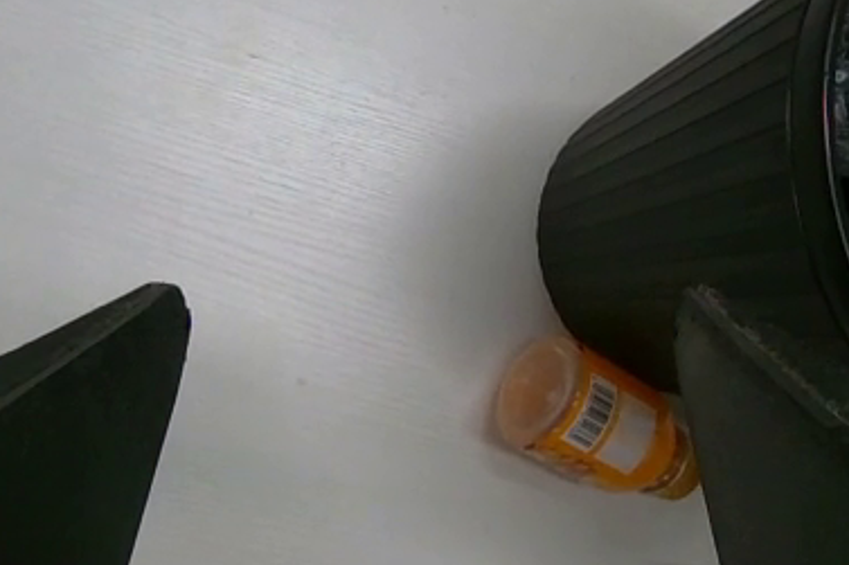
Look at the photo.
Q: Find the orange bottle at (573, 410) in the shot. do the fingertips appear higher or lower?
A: higher
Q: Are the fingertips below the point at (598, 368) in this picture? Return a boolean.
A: false
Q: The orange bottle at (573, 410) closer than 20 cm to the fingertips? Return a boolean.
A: false
